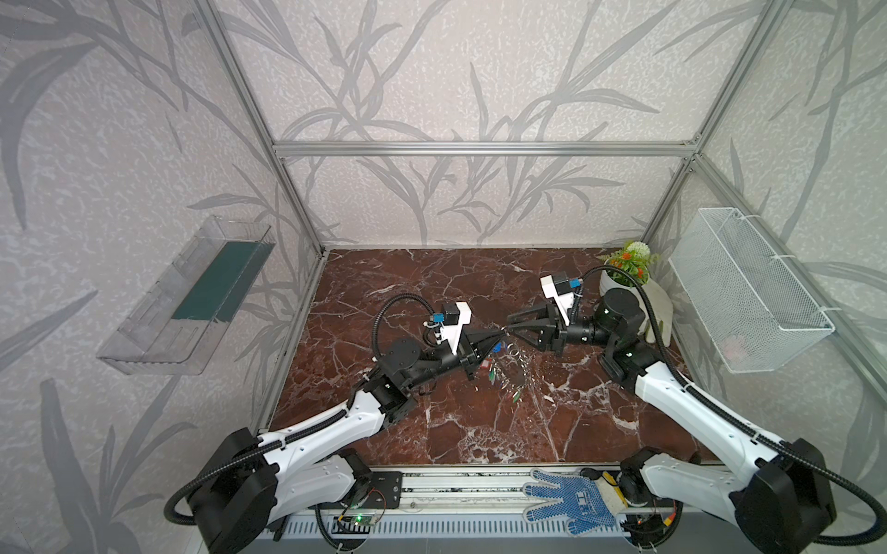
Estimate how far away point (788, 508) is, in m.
0.394
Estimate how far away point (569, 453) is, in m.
0.805
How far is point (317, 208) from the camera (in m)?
1.144
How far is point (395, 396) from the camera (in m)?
0.594
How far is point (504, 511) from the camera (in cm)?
73.2
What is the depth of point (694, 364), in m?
1.000
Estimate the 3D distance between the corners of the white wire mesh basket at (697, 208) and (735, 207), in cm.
9.7
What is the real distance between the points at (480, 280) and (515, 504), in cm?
64.2
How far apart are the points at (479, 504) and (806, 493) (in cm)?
55.4
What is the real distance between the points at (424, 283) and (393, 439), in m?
0.493
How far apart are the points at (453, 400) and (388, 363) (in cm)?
39.7
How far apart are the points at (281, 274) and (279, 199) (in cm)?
23.1
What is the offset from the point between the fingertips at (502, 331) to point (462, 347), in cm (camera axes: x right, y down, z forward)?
-7.7, 2.1, -5.2
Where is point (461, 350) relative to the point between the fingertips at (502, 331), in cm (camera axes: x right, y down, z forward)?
-7.9, 2.5, -5.0
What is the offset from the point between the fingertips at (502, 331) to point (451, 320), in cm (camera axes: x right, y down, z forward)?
-9.6, -3.2, -7.8
